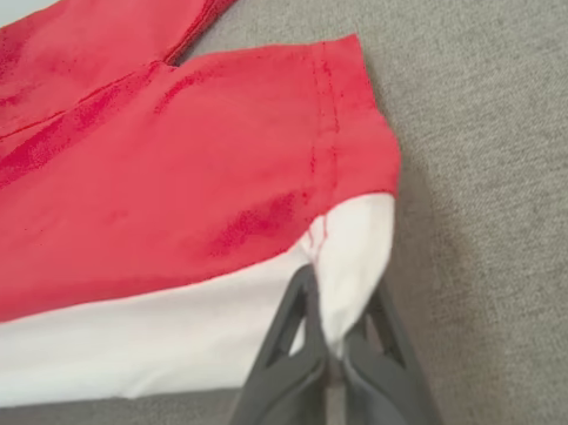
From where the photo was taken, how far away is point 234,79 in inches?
9.48

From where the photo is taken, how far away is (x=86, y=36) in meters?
0.330

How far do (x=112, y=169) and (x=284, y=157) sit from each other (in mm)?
84

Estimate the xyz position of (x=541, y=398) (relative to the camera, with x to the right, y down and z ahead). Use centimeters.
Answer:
(5.9, 4.2, 12.3)

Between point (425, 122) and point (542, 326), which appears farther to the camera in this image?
point (425, 122)

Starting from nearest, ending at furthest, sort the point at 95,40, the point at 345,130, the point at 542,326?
the point at 542,326
the point at 345,130
the point at 95,40

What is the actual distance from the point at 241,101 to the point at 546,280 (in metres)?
0.134

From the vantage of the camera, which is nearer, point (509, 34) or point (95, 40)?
point (509, 34)

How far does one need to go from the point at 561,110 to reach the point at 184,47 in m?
0.191

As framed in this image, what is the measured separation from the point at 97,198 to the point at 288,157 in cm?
8.4

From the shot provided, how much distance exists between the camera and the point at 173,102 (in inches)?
9.77

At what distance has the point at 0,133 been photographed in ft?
0.993

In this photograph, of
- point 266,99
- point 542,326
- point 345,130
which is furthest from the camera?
point 266,99

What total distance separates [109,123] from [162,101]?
0.099ft

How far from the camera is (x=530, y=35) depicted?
0.599 ft

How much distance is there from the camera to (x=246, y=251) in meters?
0.173

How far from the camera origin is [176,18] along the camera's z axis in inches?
11.93

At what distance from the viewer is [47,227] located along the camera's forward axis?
0.760 ft

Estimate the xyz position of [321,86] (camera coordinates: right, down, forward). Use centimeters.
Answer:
(1.4, -4.6, 21.3)

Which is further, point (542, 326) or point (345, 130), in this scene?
point (345, 130)

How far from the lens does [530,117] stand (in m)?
0.165

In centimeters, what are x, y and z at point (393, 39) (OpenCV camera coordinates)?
(4.1, -6.4, 21.5)

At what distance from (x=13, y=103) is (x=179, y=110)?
0.131m
